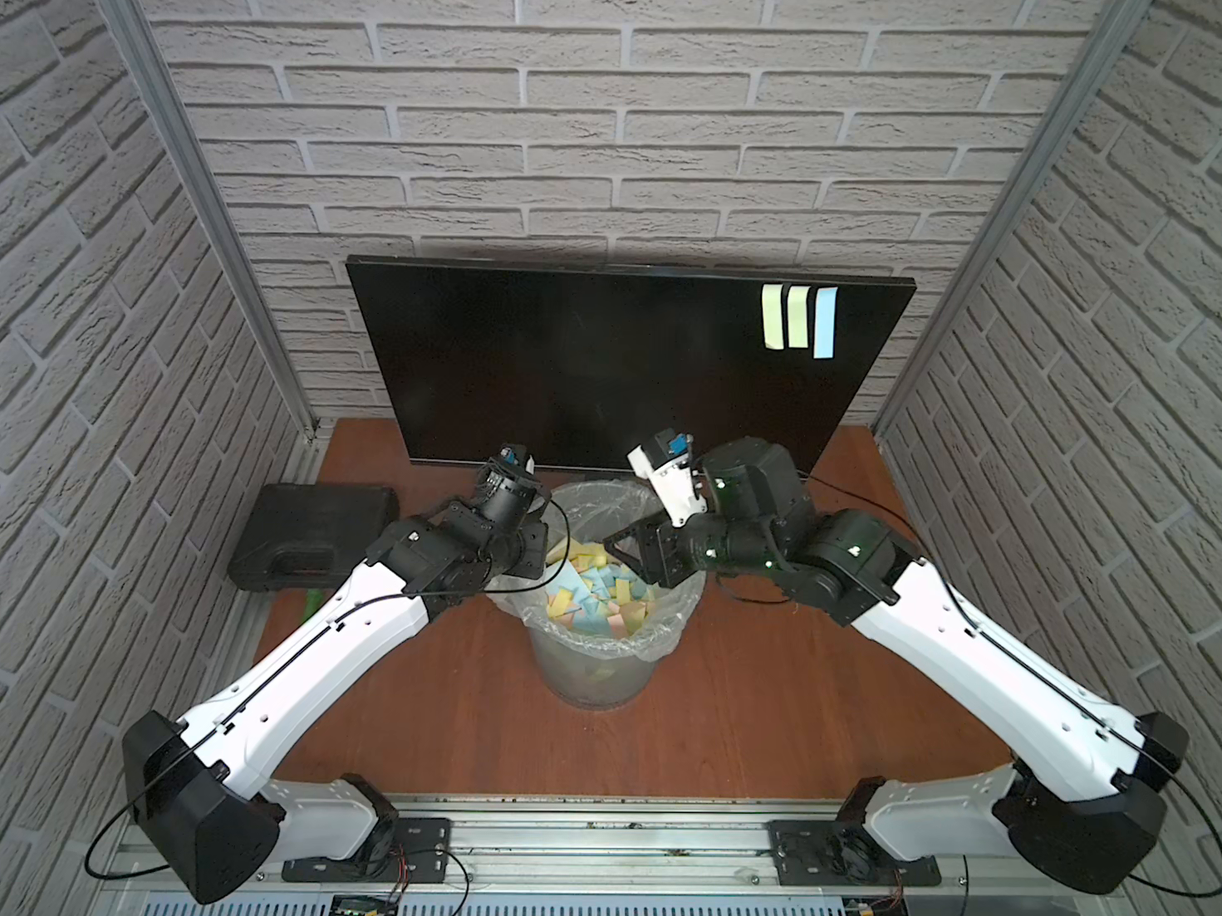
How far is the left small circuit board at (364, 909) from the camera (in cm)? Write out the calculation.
Edges: (329, 909), (399, 909)
True size ≈ 9.0 cm
Size in the image = 399 - 329 = 70 px
Focal length ≈ 600 px
Depth = focal length * true size / size in the image = 600 * 9.0 / 70 = 77.1 cm
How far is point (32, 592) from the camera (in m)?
0.618
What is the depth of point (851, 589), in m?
0.457
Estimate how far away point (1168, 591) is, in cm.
66.9
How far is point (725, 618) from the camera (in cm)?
96.3
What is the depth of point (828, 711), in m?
0.870
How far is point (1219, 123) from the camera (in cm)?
61.9
